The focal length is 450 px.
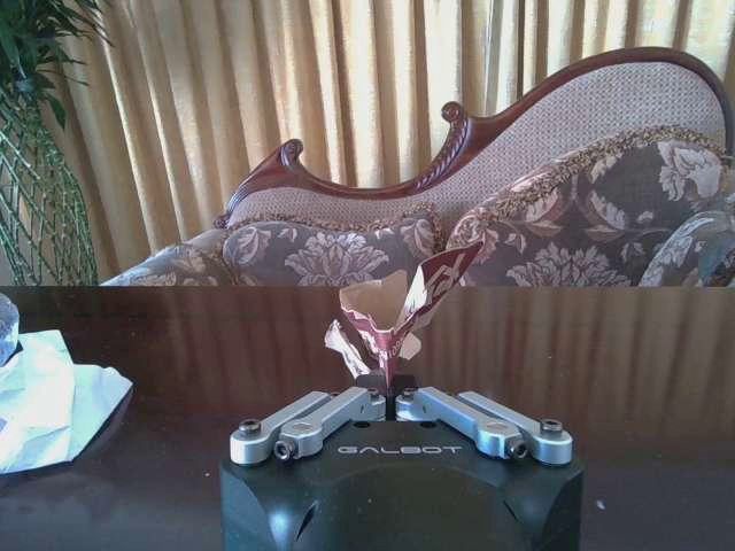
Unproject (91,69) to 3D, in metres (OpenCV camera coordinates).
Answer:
(-1.305, -1.003, 2.137)

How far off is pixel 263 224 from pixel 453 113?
2.319 ft

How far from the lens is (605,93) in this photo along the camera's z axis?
129.9 centimetres

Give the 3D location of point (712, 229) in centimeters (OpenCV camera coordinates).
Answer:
(73.8, -10.4, 94.1)

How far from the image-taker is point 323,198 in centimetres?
158.0

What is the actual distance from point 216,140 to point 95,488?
2214mm

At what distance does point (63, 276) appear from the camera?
6.212ft

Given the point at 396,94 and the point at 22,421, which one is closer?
the point at 22,421

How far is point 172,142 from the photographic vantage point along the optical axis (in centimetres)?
220.5

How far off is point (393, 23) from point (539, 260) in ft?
4.071

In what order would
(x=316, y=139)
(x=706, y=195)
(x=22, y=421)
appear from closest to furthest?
(x=22, y=421), (x=706, y=195), (x=316, y=139)

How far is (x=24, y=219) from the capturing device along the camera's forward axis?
1.745 meters

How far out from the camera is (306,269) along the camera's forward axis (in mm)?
1377

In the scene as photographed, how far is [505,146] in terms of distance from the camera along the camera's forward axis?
55.65 inches

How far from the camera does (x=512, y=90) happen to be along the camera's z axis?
72.67 inches

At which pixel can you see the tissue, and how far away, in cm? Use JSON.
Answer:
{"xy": [46, 392], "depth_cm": 22.8}

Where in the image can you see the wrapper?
(399,313)

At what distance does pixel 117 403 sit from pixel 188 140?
219.8cm

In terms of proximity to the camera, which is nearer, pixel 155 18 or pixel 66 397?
pixel 66 397
